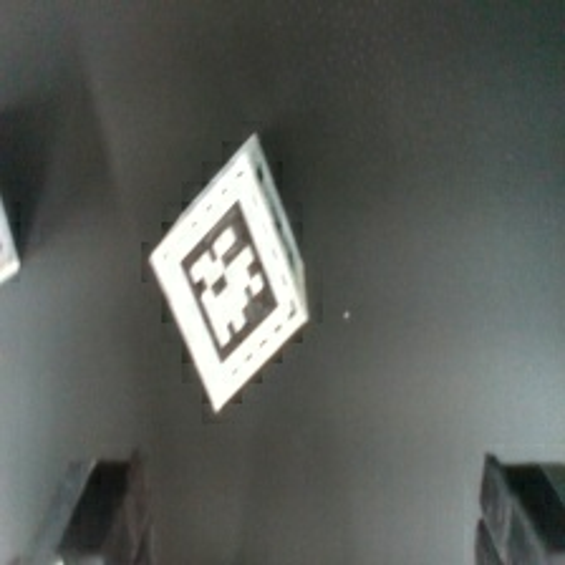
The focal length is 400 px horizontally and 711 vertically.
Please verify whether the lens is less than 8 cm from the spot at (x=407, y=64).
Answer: no
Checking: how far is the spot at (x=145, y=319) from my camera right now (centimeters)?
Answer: Looks like 14.0 cm.
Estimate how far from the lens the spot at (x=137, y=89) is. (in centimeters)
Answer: I'd say 12.9 cm.
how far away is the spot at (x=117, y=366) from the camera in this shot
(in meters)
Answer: The depth is 0.143 m.
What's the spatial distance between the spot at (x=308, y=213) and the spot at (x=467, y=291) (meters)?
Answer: roughly 0.058 m
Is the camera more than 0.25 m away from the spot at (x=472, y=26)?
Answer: no
